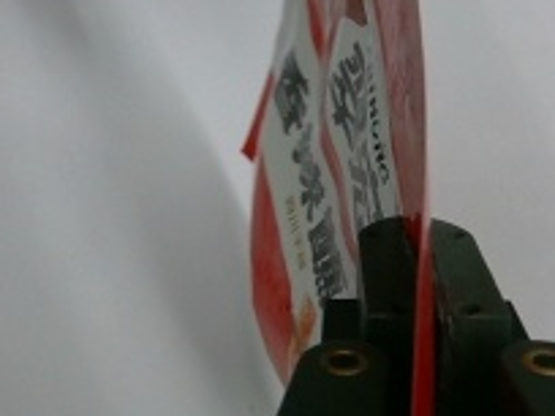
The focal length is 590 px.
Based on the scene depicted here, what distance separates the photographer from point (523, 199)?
0.360 metres

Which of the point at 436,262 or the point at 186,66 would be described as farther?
the point at 186,66

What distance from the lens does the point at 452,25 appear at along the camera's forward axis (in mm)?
387

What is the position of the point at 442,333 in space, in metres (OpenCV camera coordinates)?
(0.022, 0.017, 0.076)

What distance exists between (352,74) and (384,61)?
27 mm

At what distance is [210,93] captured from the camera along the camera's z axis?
35.2 cm

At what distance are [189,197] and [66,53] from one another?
0.106 meters

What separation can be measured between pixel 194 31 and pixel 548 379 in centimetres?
33.3

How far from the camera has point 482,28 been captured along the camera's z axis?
15.34 inches

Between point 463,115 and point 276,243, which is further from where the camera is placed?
point 463,115

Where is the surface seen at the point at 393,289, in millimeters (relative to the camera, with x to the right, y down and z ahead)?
(17, 12, 85)

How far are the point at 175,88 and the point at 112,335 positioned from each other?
5.56 inches

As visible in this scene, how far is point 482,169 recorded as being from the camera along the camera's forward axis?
0.361 m

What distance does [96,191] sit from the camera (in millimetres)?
329

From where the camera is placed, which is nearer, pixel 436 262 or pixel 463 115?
pixel 436 262

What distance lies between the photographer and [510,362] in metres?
0.066

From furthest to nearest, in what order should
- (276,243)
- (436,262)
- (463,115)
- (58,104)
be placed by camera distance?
(463,115) > (58,104) > (276,243) > (436,262)

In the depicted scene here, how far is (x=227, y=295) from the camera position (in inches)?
12.65

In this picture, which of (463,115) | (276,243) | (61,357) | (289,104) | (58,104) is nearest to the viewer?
(289,104)

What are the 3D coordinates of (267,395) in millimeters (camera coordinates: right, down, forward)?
(-4, 99, 311)

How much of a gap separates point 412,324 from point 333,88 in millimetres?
87

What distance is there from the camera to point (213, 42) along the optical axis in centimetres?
36.1

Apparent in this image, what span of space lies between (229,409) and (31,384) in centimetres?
9.5
